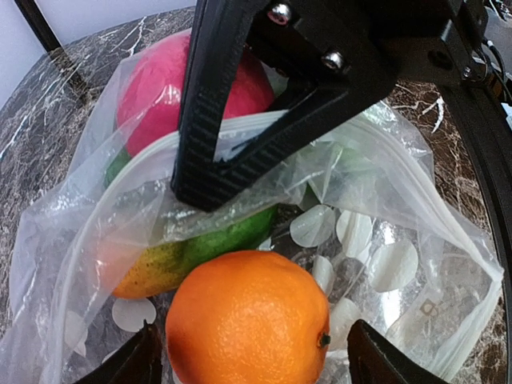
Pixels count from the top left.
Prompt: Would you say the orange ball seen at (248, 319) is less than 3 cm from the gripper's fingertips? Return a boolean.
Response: True

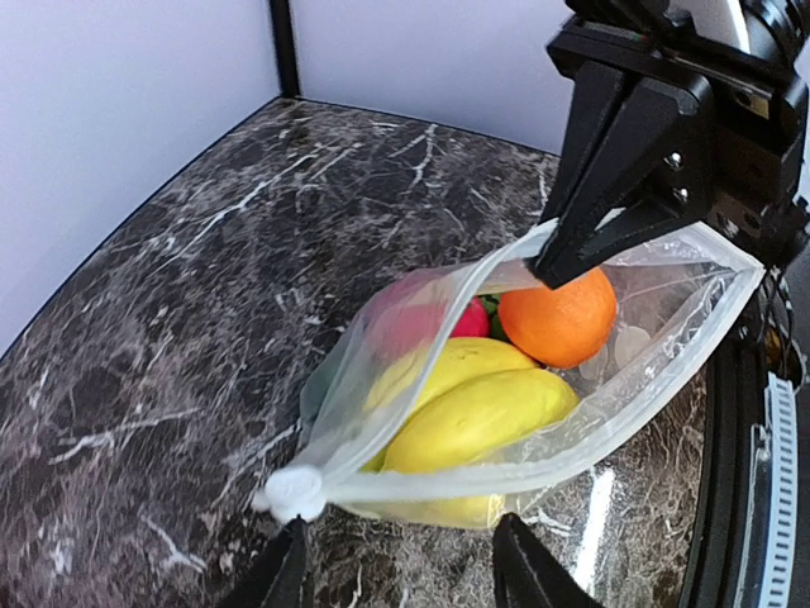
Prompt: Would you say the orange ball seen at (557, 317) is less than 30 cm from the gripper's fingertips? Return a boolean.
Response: True

